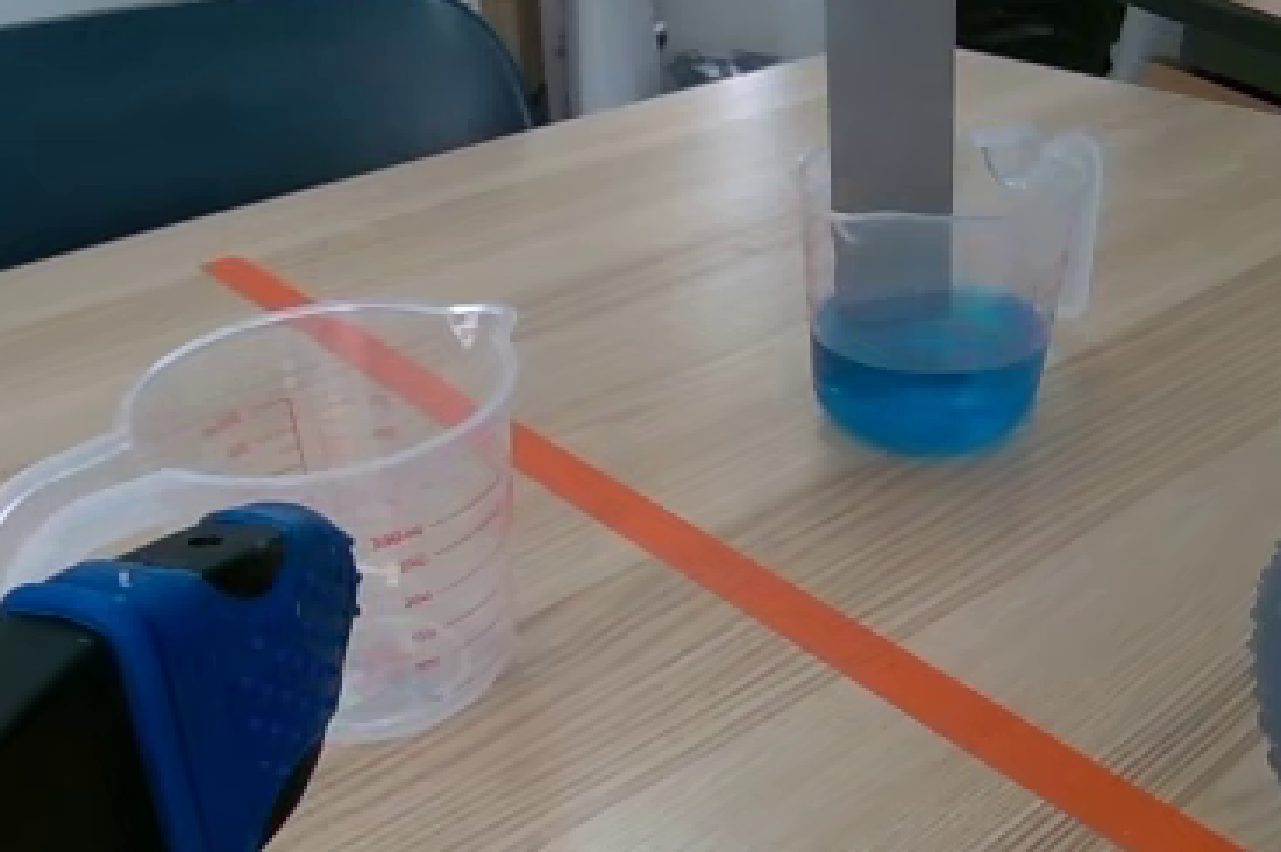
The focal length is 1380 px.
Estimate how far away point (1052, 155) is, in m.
0.46
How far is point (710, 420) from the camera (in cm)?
48.7
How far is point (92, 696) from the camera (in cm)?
8.9
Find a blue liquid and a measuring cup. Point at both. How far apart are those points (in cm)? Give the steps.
Blue liquid: pixel (937, 371), depth ≈ 43.6 cm
Measuring cup: pixel (350, 410), depth ≈ 36.1 cm
Difference in the image plane ≈ 17.0 cm
Depth difference = 43.6 − 36.1 = 7.5 cm
Total distance = √(difference in the image plane² + depth difference²) = √(17.0² + 7.5²) = 18.6 cm
